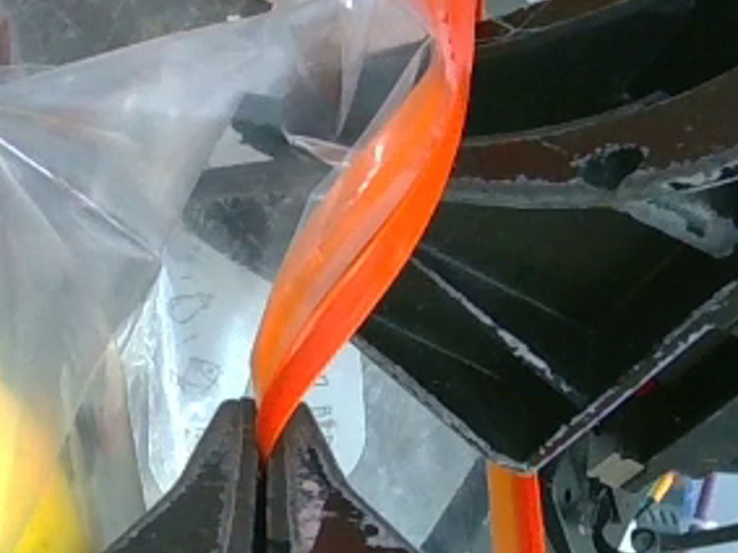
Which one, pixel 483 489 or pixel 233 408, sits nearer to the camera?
pixel 233 408

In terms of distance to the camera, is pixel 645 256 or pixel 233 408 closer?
pixel 233 408

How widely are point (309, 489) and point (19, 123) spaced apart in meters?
0.12

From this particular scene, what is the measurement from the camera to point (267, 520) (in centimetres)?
10.4

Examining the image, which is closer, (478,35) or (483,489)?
(478,35)

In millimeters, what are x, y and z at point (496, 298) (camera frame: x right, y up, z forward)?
(22, -4, 179)

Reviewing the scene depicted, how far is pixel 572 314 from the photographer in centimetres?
17.9

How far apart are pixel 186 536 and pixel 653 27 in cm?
12.8

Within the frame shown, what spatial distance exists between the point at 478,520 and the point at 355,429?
8.9 centimetres

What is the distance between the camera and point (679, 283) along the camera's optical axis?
0.16 m

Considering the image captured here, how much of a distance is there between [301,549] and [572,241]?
9.2 centimetres

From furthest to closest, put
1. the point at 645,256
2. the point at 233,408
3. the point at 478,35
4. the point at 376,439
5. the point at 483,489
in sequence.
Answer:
the point at 483,489, the point at 376,439, the point at 478,35, the point at 645,256, the point at 233,408

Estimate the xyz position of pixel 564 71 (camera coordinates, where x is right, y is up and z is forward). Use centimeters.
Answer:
(3.5, 3.7, 18.9)

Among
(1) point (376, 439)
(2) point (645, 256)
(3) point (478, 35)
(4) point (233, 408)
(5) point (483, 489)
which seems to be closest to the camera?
(4) point (233, 408)

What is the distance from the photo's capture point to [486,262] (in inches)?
6.92

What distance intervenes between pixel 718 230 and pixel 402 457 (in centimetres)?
21.2

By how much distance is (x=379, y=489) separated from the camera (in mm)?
335

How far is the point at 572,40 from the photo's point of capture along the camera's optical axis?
18.5 centimetres

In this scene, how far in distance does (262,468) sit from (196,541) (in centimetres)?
2.8

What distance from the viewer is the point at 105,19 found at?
0.25 metres

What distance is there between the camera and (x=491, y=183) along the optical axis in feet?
0.52

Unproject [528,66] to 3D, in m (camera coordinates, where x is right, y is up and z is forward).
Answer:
(0.029, 0.038, 0.190)

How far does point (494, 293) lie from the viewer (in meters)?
0.18
